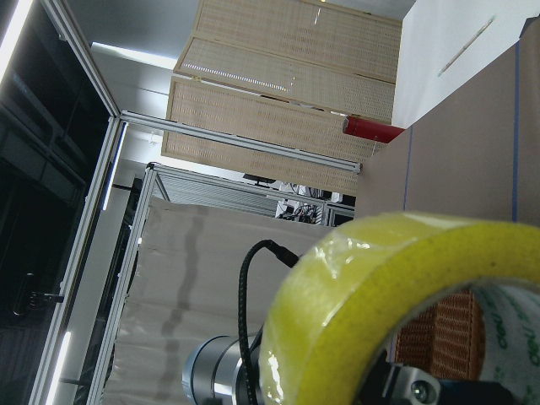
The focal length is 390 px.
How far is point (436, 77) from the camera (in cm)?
124.1
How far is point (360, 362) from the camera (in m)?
0.155
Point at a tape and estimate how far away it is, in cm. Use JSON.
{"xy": [381, 267], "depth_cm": 15.4}
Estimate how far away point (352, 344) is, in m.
0.154
